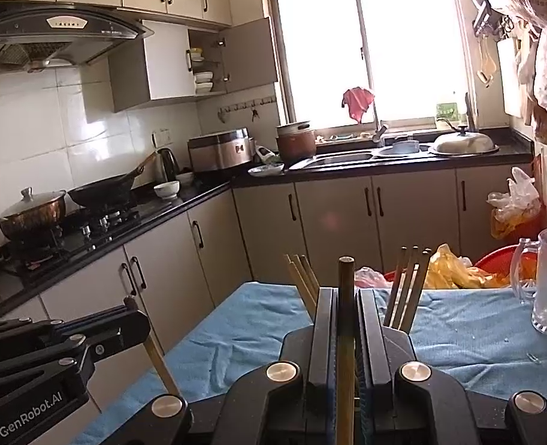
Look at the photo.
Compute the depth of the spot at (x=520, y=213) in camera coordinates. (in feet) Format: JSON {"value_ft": 3.6}
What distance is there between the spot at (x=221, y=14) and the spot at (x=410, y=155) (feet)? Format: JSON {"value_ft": 4.9}
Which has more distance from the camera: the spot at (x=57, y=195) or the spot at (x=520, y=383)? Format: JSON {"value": "spot at (x=57, y=195)"}
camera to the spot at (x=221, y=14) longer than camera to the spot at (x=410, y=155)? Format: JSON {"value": true}
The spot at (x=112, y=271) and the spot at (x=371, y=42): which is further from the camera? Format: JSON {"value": "spot at (x=371, y=42)"}
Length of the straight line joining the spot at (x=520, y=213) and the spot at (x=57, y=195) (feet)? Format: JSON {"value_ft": 5.6}
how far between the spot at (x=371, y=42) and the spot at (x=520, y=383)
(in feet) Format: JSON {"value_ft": 6.8}
